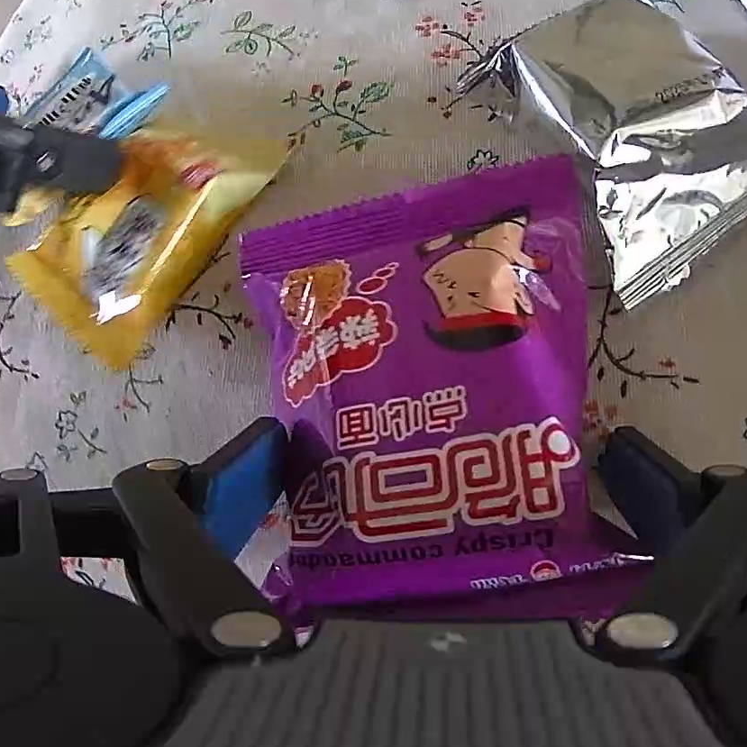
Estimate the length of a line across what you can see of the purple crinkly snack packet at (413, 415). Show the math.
True size ≈ 6.1 cm
Edge pixels: (288, 438), (586, 384)
Size in the image = sqrt((586 - 288)^2 + (438 - 384)^2) = 303 px
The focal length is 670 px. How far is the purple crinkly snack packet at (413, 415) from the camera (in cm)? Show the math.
Depth = focal length * true size / size in the image = 670 * 6.1 / 303 = 13.5 cm
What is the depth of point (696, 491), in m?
0.09
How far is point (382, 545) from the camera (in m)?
0.11
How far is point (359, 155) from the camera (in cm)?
20.9
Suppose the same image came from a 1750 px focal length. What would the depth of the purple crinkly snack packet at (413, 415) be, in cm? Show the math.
Depth = focal length * true size / size in the image = 1750 * 6.1 / 303 = 35.2 cm
